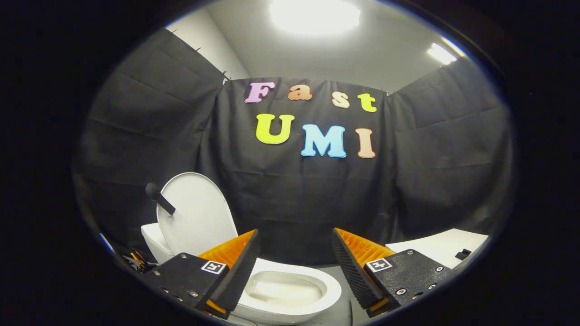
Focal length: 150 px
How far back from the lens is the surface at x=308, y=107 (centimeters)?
about 124.8 cm
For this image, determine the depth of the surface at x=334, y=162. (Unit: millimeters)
about 1133 mm
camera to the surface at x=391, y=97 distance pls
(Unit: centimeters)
about 123.1 cm
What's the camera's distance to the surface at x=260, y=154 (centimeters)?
about 112.1 cm
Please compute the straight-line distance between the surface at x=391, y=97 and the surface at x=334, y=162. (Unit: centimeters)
about 117.7 cm
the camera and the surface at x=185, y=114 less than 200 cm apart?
yes
